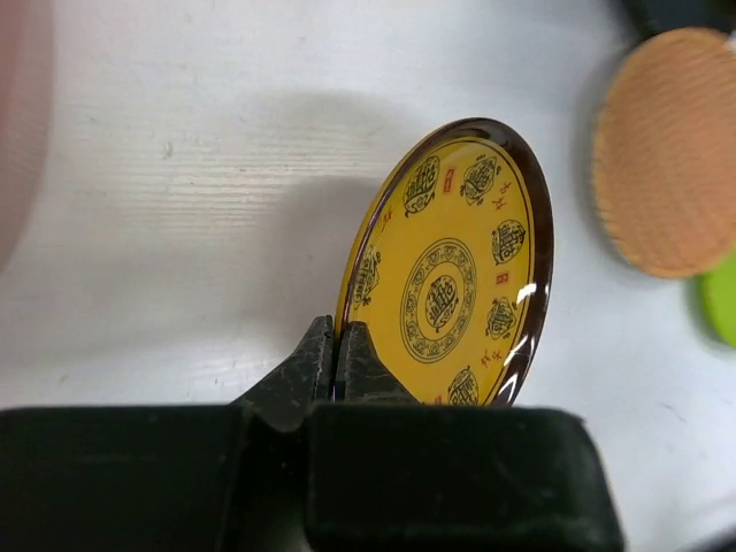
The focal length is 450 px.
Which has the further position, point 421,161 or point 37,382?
point 37,382

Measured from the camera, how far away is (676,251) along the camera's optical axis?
340 millimetres

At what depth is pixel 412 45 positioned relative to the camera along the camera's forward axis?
265mm

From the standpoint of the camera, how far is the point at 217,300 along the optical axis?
0.771 feet

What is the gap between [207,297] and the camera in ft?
0.765

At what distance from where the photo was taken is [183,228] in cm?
22.6

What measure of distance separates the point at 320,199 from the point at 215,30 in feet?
0.323

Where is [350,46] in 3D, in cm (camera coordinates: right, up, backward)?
(-0.5, 13.1, -25.1)

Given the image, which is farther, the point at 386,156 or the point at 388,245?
the point at 386,156

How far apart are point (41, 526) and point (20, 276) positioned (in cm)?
21.7

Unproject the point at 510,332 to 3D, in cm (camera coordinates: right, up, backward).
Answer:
(7.3, -2.5, -21.9)

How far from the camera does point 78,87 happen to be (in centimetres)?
20.4

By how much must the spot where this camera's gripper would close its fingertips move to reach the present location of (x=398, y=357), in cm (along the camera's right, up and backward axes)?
(2.1, -1.4, -3.0)

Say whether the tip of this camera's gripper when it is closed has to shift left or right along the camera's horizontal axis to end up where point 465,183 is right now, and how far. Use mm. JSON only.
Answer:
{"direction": "right", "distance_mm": 48}

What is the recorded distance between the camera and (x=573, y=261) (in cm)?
32.7

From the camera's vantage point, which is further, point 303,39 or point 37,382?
point 303,39

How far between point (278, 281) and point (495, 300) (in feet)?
0.372

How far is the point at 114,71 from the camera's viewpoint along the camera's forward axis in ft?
0.683

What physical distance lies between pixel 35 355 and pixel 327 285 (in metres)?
0.145

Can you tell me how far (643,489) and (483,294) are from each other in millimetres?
302

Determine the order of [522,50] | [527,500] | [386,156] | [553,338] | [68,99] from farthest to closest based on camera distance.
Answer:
[553,338] > [522,50] > [386,156] > [68,99] > [527,500]

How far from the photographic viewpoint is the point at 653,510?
38.7 centimetres

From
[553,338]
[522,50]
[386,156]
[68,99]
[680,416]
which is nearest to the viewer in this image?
[68,99]

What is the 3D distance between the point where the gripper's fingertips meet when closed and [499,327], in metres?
0.100

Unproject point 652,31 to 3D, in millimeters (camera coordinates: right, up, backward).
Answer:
(212, 180, -323)

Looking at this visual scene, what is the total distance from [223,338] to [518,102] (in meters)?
0.238

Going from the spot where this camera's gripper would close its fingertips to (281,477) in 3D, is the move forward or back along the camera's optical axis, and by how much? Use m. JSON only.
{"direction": "back", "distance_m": 0.098}
